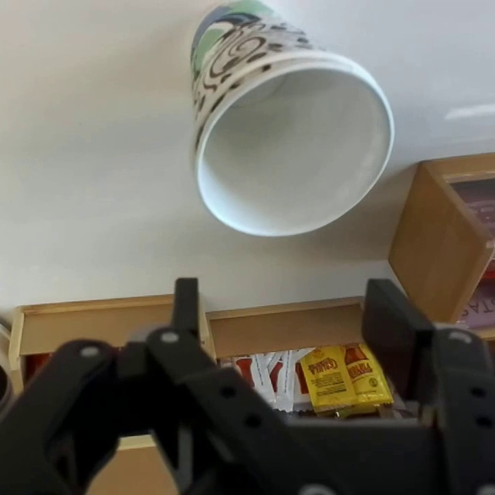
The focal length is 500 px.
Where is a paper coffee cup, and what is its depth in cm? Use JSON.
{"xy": [295, 129], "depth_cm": 26.9}
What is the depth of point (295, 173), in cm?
25.5
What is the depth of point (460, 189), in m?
0.375
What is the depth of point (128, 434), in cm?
11.9
